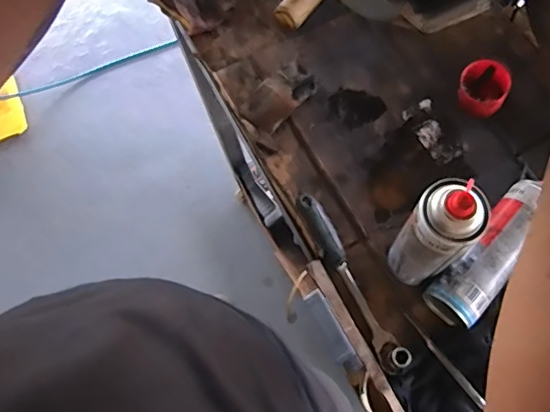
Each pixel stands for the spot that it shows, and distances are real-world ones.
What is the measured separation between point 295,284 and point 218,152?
494 millimetres

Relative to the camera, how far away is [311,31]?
0.775 meters

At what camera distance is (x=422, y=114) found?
0.708m

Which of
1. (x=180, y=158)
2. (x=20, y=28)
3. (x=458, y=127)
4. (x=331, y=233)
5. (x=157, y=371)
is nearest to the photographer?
(x=20, y=28)

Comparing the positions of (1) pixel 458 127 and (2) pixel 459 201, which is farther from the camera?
(1) pixel 458 127

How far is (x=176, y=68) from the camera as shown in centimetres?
168.1

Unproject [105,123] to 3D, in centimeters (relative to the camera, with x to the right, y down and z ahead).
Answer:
(-52.9, -26.1, 165.4)

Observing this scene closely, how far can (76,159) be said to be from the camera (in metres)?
1.641

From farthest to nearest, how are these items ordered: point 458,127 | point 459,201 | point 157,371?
point 458,127 > point 459,201 > point 157,371

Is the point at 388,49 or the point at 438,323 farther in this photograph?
the point at 388,49

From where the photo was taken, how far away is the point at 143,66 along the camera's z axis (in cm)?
169.7

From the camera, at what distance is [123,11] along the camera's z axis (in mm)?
1762

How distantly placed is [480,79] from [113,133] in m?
1.252

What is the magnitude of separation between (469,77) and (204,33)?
397 millimetres

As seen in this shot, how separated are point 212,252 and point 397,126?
34.91 inches

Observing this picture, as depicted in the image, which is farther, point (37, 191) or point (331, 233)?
point (37, 191)

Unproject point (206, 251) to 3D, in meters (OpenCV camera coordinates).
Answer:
(-0.192, 0.130, 1.497)

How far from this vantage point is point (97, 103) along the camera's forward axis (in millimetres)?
1665

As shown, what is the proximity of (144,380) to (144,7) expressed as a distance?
5.428ft

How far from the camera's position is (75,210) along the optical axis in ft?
5.277

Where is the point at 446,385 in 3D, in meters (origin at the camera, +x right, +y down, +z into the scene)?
(0.194, 0.202, 0.568)

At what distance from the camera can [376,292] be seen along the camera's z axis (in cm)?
62.6

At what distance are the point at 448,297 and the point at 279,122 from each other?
12.80 inches
